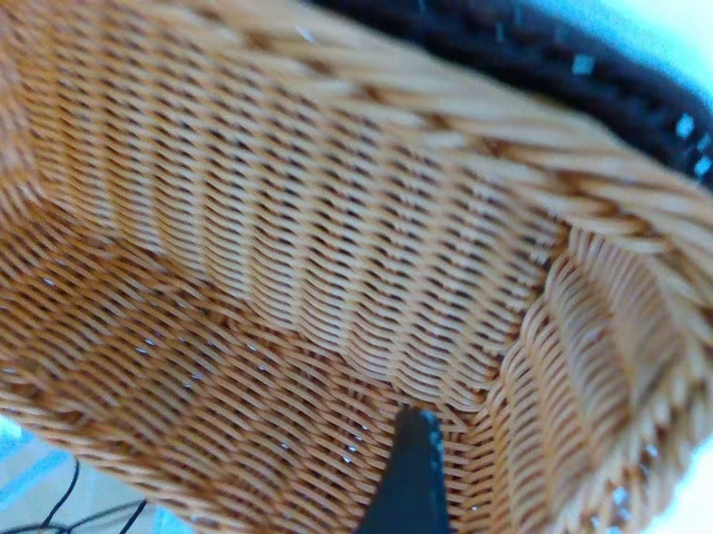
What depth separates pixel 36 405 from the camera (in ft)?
0.887

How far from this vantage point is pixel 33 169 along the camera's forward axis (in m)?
0.323
